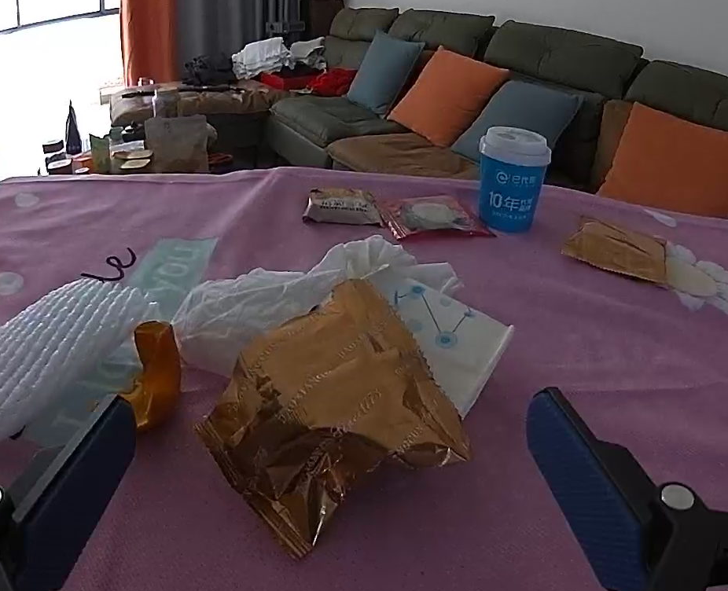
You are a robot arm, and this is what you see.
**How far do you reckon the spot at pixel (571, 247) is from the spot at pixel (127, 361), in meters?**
0.309

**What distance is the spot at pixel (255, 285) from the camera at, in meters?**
0.221

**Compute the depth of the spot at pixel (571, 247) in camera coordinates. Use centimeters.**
34.2

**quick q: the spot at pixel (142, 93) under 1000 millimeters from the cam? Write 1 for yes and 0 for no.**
0

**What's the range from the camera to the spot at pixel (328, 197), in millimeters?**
381

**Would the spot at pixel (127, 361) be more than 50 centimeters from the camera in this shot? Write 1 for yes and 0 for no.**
0

